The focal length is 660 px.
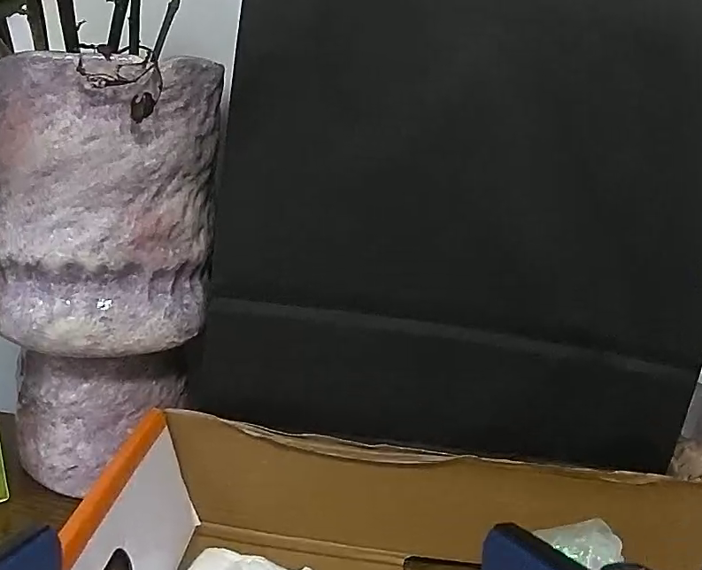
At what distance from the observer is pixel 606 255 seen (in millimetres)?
299

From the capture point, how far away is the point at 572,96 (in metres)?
0.28

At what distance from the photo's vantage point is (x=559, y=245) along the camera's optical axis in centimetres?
29.9

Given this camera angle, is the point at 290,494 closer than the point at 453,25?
No

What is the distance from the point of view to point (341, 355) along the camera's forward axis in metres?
0.31

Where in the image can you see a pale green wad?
(582, 539)

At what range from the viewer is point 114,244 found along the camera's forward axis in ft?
0.94

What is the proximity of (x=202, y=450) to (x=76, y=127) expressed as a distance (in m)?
0.17

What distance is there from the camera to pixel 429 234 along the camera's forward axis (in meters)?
0.30

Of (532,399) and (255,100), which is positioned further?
(532,399)

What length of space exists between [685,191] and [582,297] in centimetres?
7.4

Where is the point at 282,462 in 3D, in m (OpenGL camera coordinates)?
(-0.032, -0.085, -0.309)

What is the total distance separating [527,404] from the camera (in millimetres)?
314

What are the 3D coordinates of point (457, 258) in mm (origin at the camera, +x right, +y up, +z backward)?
(49, 13, -304)

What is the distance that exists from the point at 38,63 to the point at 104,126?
1.73 inches

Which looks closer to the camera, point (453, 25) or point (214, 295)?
point (453, 25)

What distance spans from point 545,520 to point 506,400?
0.07m

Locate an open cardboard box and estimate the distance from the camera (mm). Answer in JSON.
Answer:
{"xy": [366, 486], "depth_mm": 310}

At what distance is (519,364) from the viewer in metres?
0.31
